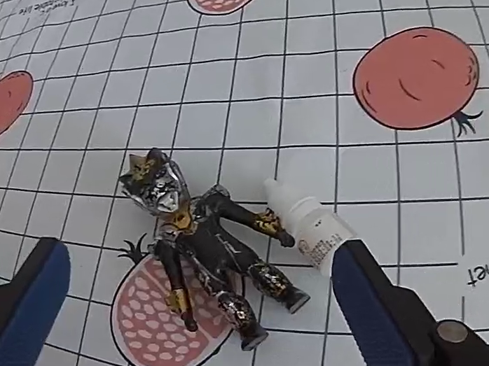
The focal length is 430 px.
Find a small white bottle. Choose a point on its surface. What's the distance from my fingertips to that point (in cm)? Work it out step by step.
Where the fingertips would meet: at (200, 247), depth ≈ 12.9 cm
Small white bottle: at (315, 227), depth ≈ 16.3 cm
Ahead = object depth - fingertip depth = 16.3 - 12.9 = 3.4 cm
Right of the fingertips ≈ 4.6 cm
Down from the fingertips ≈ 0.2 cm
Straight-line distance = √(ahead² + right² + down²) = √(3.4² + 4.6² + 0.2²) = 5.7 cm
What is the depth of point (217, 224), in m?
0.176
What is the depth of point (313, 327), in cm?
16.2
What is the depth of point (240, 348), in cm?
16.8
